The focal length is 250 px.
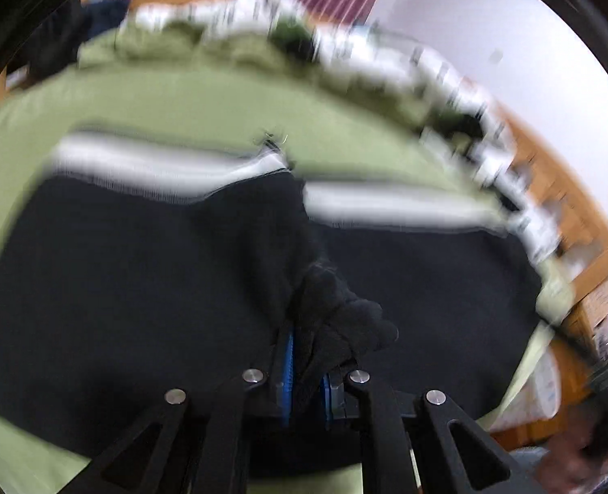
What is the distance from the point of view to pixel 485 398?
153mm

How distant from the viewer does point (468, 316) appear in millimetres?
215

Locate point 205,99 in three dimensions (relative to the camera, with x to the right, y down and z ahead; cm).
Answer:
(-16.2, -24.8, 33.8)

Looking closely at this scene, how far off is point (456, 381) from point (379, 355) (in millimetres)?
86

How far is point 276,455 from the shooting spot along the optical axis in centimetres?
9.5

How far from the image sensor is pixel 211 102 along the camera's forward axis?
33.2cm

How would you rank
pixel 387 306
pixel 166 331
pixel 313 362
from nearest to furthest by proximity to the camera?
1. pixel 313 362
2. pixel 166 331
3. pixel 387 306

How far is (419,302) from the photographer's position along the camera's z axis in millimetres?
204

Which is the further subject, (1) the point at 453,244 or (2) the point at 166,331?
(1) the point at 453,244

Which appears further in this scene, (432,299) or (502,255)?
(502,255)

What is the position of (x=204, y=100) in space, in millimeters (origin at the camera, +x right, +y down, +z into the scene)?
(-160, -240, 332)

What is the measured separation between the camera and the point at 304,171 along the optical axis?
0.907ft

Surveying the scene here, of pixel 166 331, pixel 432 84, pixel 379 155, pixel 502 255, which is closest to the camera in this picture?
pixel 166 331

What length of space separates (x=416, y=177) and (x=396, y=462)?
464 mm

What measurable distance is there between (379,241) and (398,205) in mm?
73

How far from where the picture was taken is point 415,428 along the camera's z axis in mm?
57

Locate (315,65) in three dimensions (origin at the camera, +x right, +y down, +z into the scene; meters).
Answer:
(0.031, -0.515, 0.569)

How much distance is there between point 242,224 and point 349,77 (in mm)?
617

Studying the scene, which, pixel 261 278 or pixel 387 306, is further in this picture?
pixel 387 306

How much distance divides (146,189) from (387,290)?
0.217 metres

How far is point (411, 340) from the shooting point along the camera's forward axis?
0.175m

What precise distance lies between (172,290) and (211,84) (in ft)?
1.486

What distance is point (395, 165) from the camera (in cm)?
41.5
